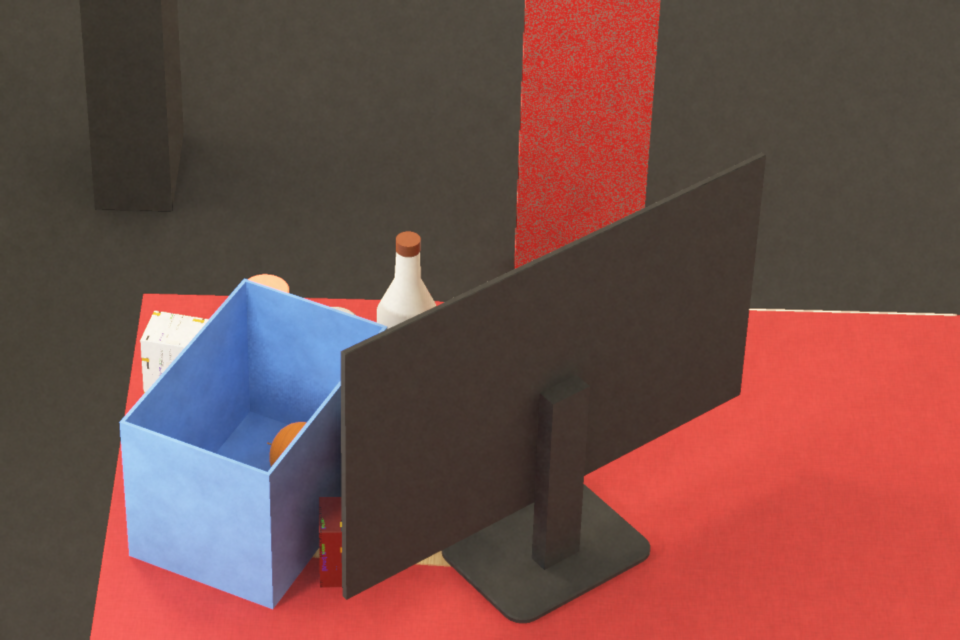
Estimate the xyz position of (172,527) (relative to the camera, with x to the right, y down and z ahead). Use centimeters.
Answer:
(-36.9, 24.9, 359.2)

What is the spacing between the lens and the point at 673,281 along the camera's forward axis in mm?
3539

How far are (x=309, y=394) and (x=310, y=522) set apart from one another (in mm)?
226

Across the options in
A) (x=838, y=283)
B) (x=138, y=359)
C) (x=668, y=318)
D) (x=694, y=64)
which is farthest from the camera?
(x=694, y=64)

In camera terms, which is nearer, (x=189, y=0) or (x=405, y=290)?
(x=405, y=290)

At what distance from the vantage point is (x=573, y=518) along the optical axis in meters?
3.626

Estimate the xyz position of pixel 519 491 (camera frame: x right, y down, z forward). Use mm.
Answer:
(47, 205, 3572)

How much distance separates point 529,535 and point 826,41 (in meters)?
2.604

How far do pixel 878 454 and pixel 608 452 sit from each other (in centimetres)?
40.4

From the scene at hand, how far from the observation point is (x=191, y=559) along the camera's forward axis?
361.2cm

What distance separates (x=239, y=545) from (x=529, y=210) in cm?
188.9

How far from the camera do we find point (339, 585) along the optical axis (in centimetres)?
362.7

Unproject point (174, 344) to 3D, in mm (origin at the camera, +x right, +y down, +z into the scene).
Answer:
(-385, 31, 3776)

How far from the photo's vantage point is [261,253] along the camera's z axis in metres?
5.508

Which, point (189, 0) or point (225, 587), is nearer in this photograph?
point (225, 587)

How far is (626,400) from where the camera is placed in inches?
142.13

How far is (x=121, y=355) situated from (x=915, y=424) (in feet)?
6.038

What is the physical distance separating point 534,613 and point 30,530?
1572 millimetres

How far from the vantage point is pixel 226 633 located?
3.569 metres

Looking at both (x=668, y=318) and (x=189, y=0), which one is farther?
(x=189, y=0)

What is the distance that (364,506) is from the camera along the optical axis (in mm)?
3395

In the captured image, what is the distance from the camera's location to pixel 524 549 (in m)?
3.673

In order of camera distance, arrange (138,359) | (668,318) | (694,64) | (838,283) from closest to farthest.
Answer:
(668,318), (138,359), (838,283), (694,64)
